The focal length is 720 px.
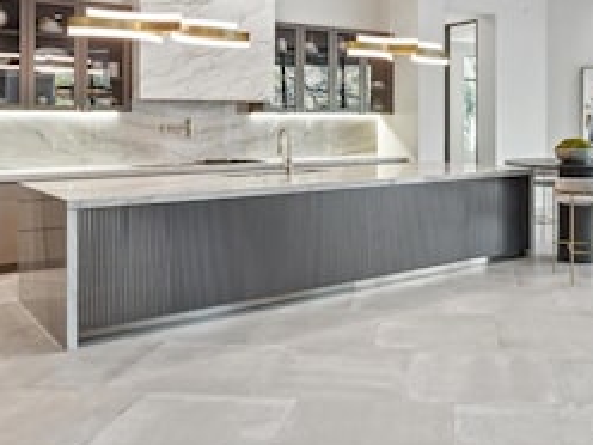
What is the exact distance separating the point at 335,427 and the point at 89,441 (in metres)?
0.99

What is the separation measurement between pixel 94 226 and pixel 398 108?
5317 millimetres

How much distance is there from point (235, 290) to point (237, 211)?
511mm

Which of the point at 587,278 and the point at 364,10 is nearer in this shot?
the point at 587,278

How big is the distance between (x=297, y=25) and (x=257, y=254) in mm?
4036

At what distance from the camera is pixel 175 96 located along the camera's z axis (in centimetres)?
717

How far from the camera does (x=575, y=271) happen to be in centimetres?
583

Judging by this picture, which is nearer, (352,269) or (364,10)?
(352,269)

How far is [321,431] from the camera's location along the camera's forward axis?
318cm

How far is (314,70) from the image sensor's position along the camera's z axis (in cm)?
832

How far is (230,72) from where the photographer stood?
7.45 metres

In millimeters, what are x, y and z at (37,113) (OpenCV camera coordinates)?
(-2367, -1058, 7000)

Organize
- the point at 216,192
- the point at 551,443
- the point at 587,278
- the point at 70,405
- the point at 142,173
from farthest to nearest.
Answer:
the point at 142,173
the point at 587,278
the point at 216,192
the point at 70,405
the point at 551,443

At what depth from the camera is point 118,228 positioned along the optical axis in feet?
14.6

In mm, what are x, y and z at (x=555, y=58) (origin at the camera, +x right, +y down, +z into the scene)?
(3986, -2499, 10313)

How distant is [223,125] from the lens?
7.96 meters

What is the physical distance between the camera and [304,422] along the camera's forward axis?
10.8 feet

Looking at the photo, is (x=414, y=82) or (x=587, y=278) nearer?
(x=587, y=278)

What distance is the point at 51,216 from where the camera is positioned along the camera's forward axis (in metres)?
4.51

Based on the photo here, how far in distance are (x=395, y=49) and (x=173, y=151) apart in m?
2.70

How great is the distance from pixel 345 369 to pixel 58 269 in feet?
5.80

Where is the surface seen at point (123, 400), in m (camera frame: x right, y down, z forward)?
(-0.77, 0.79, 3.64)

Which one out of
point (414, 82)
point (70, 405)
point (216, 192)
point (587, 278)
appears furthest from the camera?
point (414, 82)
